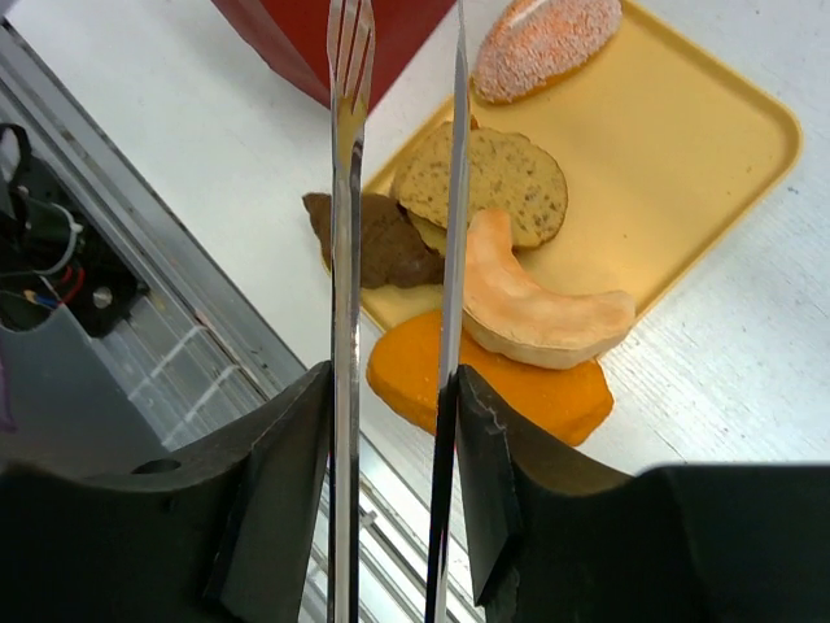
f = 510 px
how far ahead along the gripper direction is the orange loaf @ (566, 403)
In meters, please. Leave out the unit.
0.06
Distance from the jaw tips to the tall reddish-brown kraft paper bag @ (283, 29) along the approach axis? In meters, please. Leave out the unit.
0.25
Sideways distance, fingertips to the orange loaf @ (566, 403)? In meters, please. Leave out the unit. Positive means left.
-0.09
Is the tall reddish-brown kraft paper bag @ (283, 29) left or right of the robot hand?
left
